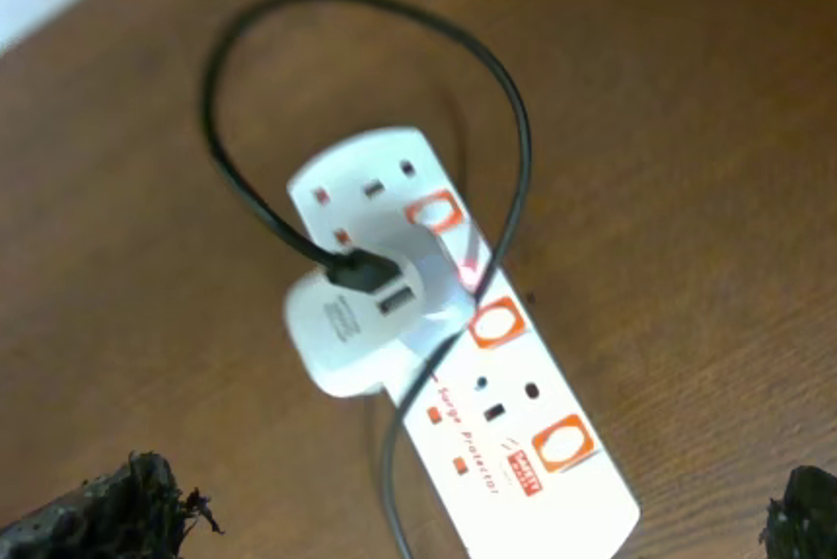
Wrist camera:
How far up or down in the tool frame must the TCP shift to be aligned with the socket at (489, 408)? Down: 9 centimeters.
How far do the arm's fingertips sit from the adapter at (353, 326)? 15 centimeters.
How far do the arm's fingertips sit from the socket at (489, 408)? 16 centimeters.
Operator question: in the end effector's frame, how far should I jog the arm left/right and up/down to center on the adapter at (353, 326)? Left: 5 centimeters / down: 5 centimeters.
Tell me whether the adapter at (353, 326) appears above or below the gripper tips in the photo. Above.
